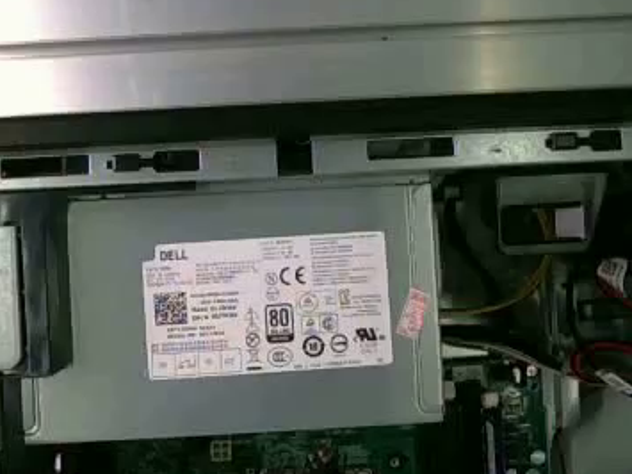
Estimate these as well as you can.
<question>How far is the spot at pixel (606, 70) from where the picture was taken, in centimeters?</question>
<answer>40.4</answer>
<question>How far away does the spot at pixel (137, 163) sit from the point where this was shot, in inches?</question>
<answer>8.2</answer>
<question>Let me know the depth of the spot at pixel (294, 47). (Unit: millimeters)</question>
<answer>384</answer>
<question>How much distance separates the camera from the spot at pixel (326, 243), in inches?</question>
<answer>8.9</answer>
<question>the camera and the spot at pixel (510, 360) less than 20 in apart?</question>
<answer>yes</answer>
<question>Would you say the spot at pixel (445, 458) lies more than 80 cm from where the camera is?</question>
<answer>no</answer>
